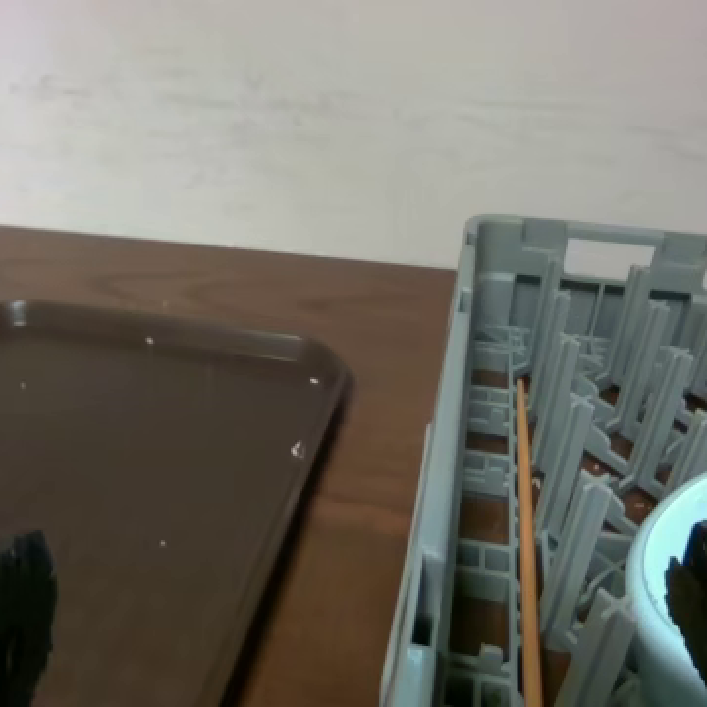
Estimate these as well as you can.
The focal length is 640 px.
Prompt: Is the brown serving tray @ (112, 429) left or right of the gripper, and by how much? Roughly is fine. Answer in a sentence.
Response: My estimate is 0.15 meters left.

Prompt: Tell the distance of the fingers tips to the thin wooden chopstick @ (531, 647). Roughly is fine. Answer in a sentence.
Response: The fingertips are 0.19 meters from the thin wooden chopstick @ (531, 647).

Prompt: How far must I push the gripper forward so the fingertips line up with the brown serving tray @ (112, 429)? Roughly is fine. Tell me briefly.
Response: Something like 0.26 meters.

